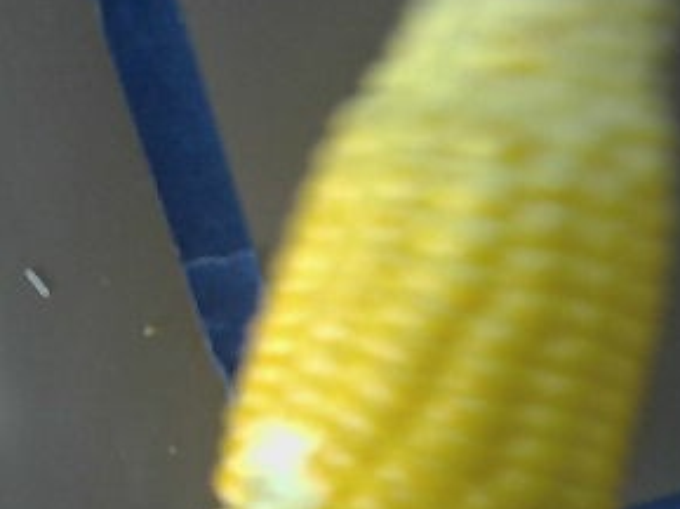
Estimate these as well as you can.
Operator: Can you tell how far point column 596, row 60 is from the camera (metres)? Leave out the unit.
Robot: 0.127
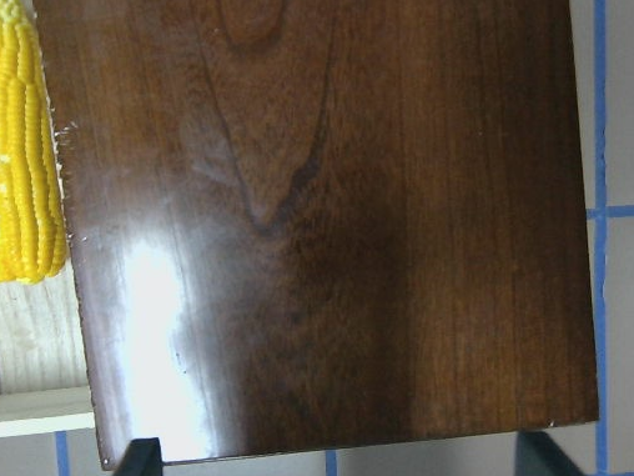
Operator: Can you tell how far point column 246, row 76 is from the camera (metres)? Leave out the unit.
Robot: 0.281
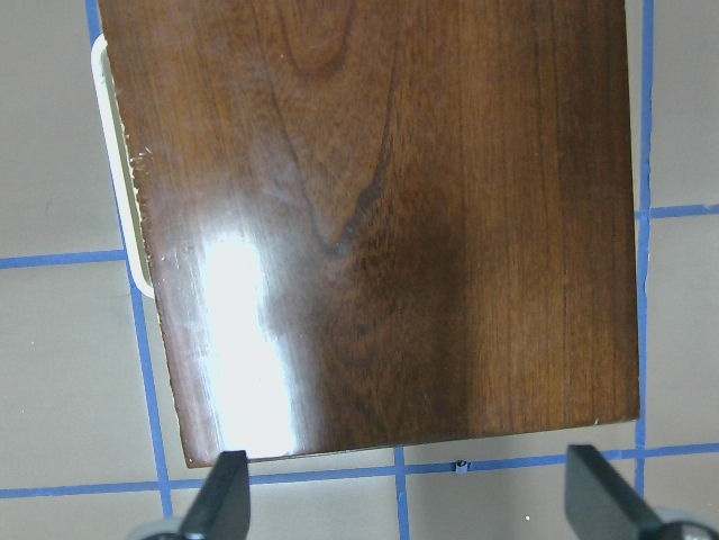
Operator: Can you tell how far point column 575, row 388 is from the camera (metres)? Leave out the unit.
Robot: 0.289
